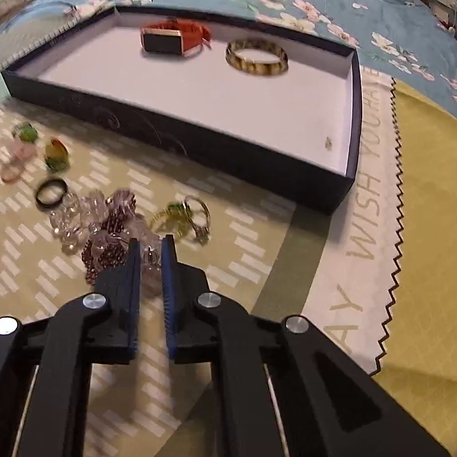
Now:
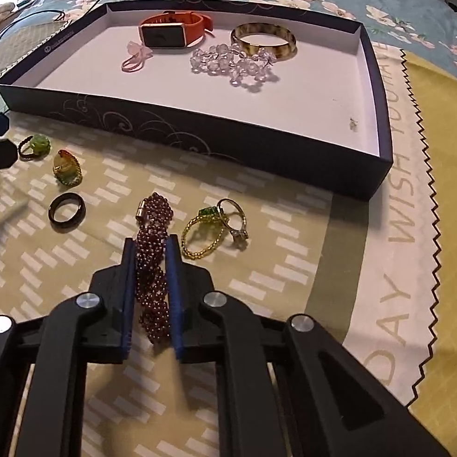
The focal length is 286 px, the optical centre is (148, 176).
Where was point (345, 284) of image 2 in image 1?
[297, 288]
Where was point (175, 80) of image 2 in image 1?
[166, 86]
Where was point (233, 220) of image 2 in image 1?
[197, 217]
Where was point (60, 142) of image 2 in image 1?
[53, 131]
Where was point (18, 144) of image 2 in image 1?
[15, 129]
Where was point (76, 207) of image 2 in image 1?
[60, 190]
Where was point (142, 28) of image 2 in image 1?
[144, 34]
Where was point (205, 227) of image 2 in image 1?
[172, 221]
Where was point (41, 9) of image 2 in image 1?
[54, 0]
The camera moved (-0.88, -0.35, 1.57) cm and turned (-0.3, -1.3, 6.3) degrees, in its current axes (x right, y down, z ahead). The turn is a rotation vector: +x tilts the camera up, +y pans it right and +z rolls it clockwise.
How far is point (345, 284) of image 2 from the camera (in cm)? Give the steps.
Same point in image 1: (297, 288)
Lens distortion: too large to triangulate
Depth by eye ≈ 9.7 cm
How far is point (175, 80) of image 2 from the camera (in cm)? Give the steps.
Same point in image 1: (166, 86)
Lens distortion: small
With the camera's turn undone = (166, 86) rotated by (0.3, 1.3, -6.3) degrees = (162, 82)
Shift in x = 162 - 175 = -13 px
Pixels from centre = 162 - 148 = 14 px
Depth = (focal length · move right - pixels from centre · move ahead) / shift = (286 · (-0.88) - 14 · 1.57) / (-13) = (-251.68 - 21.98) / (-13) = -273.66 / (-13) = 21.1 cm
